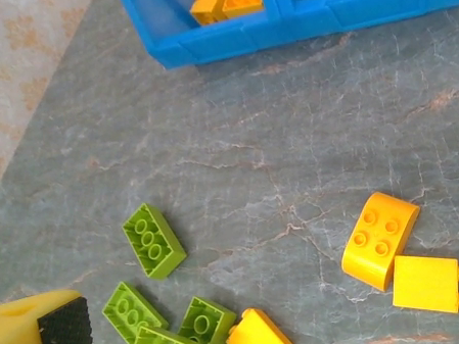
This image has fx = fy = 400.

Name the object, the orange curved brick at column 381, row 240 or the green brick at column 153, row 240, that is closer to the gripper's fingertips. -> the orange curved brick
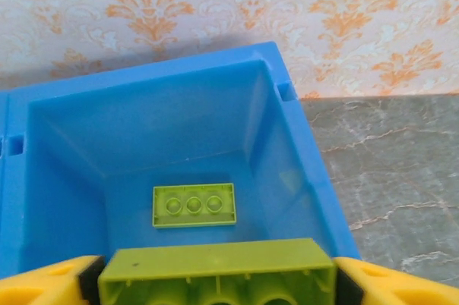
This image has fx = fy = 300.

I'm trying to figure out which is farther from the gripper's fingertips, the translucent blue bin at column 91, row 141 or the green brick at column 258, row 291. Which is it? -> the translucent blue bin
